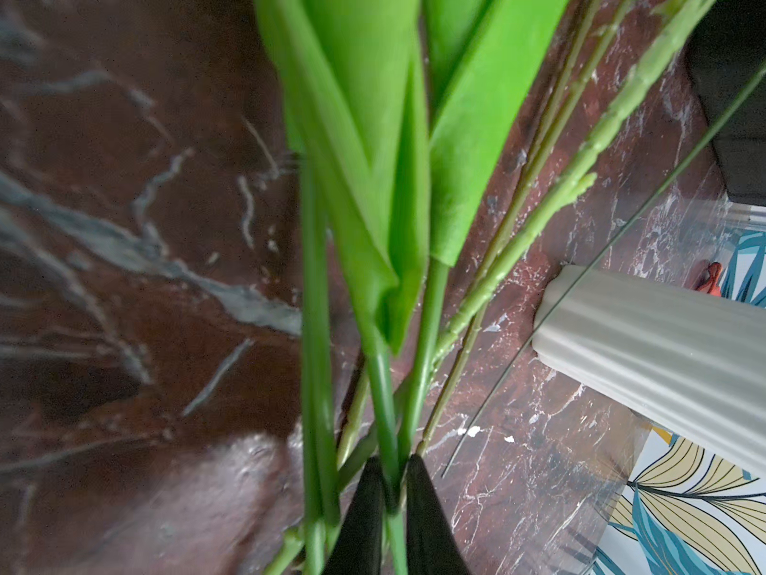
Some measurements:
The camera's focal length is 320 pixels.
(1) Along the approach direction, how far is the white ribbed vase @ 681,358 past the fingertips?
Solution: 3.7 cm
(2) Give me the side offset to the white ribbed vase @ 681,358, measured from the fingertips.
Solution: 11.1 cm right
